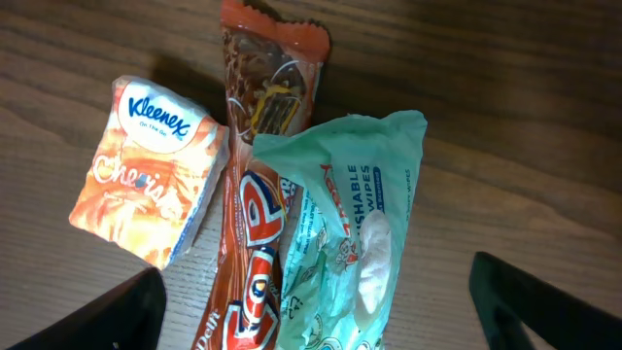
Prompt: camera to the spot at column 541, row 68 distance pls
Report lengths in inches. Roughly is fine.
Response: Roughly 6 inches from the viewpoint.

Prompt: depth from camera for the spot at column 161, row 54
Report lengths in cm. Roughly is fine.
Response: Looks like 16 centimetres.

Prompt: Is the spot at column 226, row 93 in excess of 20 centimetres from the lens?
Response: No.

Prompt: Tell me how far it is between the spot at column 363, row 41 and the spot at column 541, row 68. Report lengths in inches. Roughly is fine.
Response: It comes to 3 inches.

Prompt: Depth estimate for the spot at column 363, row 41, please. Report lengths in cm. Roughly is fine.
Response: The camera is 16 centimetres from the spot at column 363, row 41.

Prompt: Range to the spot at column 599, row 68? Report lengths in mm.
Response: It's about 153 millimetres away.

